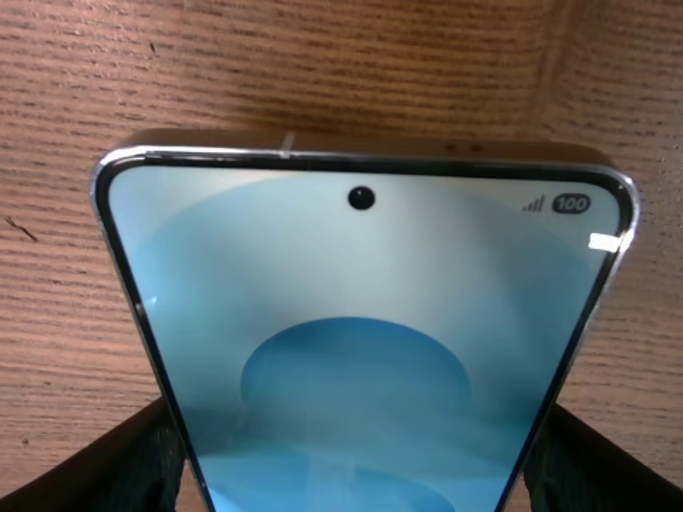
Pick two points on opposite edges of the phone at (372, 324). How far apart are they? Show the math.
Actual size ≈ 7.0 cm
Endpoints: (135, 319), (583, 330)
Size in pixels = √((583 - 135)² + (330 - 319)²) = 448 px
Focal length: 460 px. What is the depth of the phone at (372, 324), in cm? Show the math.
Depth = focal length · actual size / size in pixels = 460 · 7.0 / 448 = 7.2 cm
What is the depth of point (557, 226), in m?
0.062
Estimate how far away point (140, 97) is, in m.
0.085
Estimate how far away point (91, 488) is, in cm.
6.2
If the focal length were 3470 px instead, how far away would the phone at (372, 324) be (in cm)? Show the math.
Depth = focal length · actual size / size in pixels = 3470 · 7.0 / 448 = 54.2 cm
